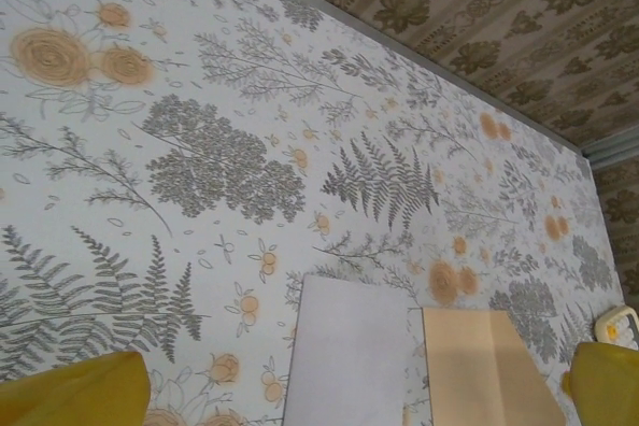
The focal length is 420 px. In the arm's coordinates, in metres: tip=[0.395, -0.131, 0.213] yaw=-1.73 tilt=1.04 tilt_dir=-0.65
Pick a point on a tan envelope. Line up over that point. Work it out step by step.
Tan envelope: pixel (498, 419)
Where the gripper would land: (136, 387)
Offset right in the picture ≈ 0.345 m
Offset up in the picture ≈ -0.027 m
Picture right, in the arm's axes = (cos(yaw), sin(yaw)) = (cos(-1.73), sin(-1.73)) = (-0.159, -0.987)
Picture up, in the arm's axes = (-sin(yaw), cos(yaw)) = (0.987, -0.159)
Move = offset right * picture right + offset up * picture up = 0.345 * (-0.159, -0.987) + (-0.027) * (0.987, -0.159) = (-0.082, -0.336) m
New position = tip + move = (0.395, -0.131) + (-0.082, -0.336) = (0.313, -0.467) m
Distance to move = sqrt((-0.082)^2 + (-0.336)^2) = 0.346 m
Lined up to begin with (within 0.02 m)? 0.346 >= 0.02, so no
